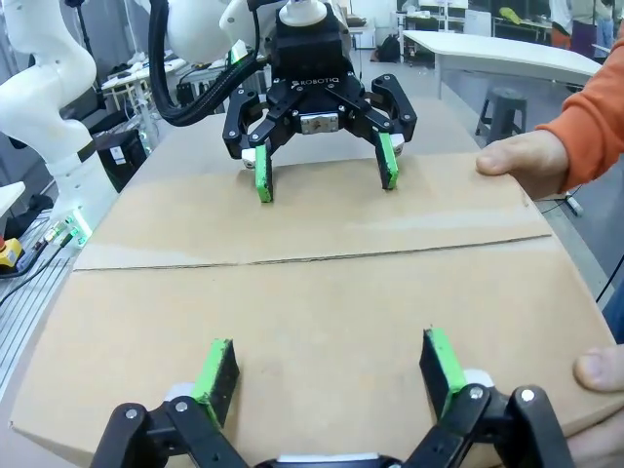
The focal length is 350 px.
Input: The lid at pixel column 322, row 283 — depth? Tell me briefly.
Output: 0.20 m or so.
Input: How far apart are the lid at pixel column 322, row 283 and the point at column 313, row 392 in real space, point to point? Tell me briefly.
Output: Straight line: 0.07 m.
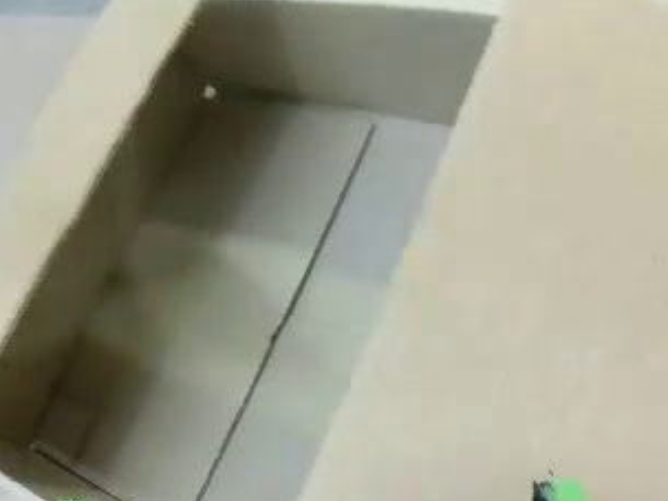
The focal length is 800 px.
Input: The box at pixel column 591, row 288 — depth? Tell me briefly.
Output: 0.23 m or so.
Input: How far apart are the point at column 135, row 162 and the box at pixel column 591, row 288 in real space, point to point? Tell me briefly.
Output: Straight line: 0.29 m.
